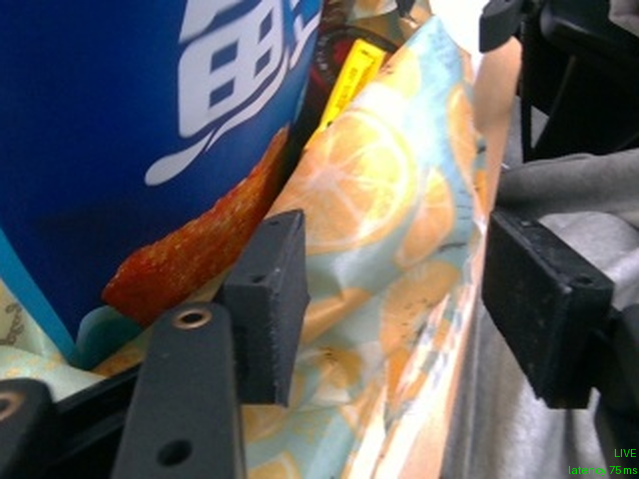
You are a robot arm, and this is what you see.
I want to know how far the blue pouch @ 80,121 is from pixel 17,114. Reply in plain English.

Measured in 3D, the distance from the blue pouch @ 80,121 to pixel 17,114 is 0.3 in.

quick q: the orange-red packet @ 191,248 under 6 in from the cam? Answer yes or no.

Yes.

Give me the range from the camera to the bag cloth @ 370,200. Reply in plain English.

The bag cloth @ 370,200 has a depth from the camera of 4.9 in.

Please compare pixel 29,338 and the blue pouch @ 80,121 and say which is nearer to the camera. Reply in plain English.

Depth-wise, of pixel 29,338 and the blue pouch @ 80,121, the nearer is the blue pouch @ 80,121.

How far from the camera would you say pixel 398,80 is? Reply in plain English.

The estimated depth of pixel 398,80 from the camera is 5.4 in.

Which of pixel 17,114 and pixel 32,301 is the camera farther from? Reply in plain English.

Depth comparison of pixel 17,114 and pixel 32,301: the farther is pixel 32,301.

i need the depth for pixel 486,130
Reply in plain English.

In this image, the depth of pixel 486,130 is roughly 13.9 in.

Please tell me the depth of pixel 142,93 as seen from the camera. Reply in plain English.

Pixel 142,93 lies at roughly 2.5 in from the camera.

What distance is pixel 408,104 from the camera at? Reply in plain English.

In this image, the depth of pixel 408,104 is roughly 5.3 in.

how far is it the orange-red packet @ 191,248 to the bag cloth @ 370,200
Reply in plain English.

The bag cloth @ 370,200 lies at a distance from the orange-red packet @ 191,248 of about 2.0 in.

